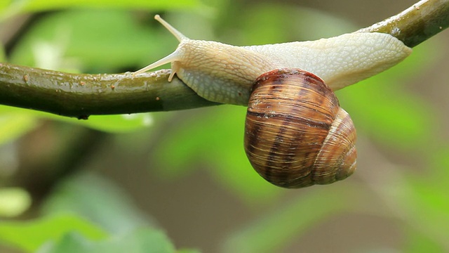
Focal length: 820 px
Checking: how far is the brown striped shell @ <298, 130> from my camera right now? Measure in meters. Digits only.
0.252
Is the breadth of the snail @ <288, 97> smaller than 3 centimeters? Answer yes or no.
no
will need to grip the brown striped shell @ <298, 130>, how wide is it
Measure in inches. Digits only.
1.6
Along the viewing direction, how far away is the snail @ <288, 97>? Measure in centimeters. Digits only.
25.2
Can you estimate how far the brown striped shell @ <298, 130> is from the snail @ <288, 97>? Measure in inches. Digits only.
0.4
